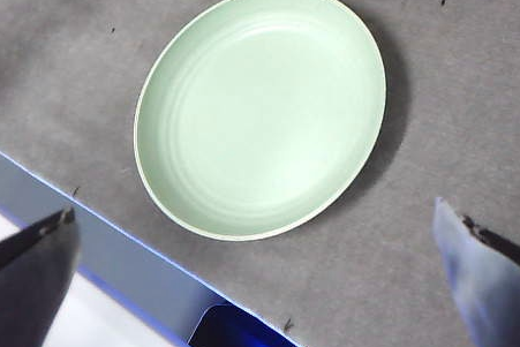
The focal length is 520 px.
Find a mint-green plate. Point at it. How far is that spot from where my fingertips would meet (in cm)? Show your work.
Where the fingertips would meet: pixel (262, 221), depth ≈ 13.4 cm
Mint-green plate: pixel (263, 110), depth ≈ 39.2 cm
Ahead = object depth − fingertip depth = 39.2 − 13.4 = 25.8 cm
Right of the fingertips ≈ 0.1 cm
Down from the fingertips ≈ -3.5 cm
Total distance = √(ahead² + right² + down²) = √(25.8² + 0.1² + (-3.5)²) = 26.0 cm
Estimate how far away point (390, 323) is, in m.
0.312
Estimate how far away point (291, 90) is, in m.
0.389
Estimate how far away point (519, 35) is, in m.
0.343
